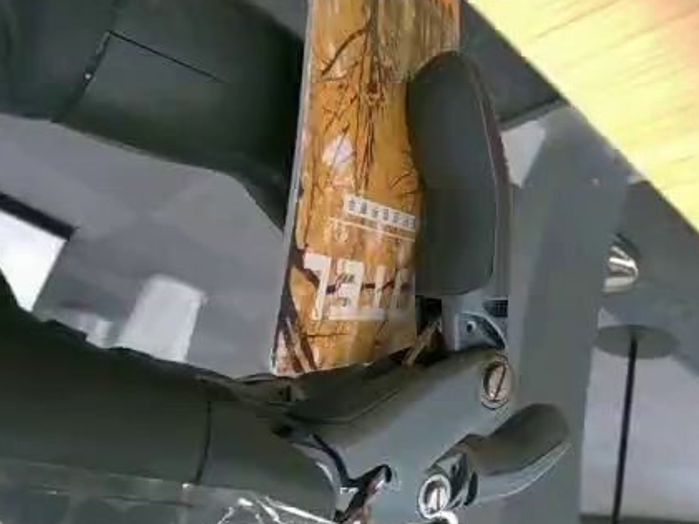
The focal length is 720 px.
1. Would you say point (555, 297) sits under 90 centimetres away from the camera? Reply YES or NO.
NO
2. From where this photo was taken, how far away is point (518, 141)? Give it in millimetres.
Somewhere near 1473 millimetres.
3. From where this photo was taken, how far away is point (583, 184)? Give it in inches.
Roughly 53.6 inches.
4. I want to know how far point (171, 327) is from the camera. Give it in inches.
Approximately 116.0 inches.
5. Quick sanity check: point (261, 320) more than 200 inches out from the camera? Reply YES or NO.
NO
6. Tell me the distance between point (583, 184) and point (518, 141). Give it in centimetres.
~18.2 centimetres
